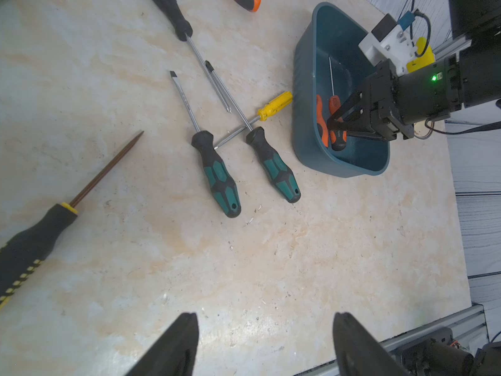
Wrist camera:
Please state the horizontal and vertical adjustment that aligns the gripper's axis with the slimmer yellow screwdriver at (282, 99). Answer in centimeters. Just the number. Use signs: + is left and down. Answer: (-3.6, -6.9)
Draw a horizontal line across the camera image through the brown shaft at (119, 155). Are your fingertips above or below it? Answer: below
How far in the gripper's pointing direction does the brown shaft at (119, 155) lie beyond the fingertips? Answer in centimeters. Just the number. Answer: 14.8
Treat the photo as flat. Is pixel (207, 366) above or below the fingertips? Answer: below
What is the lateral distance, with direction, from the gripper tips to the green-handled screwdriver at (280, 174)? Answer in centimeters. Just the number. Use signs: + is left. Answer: -2.9
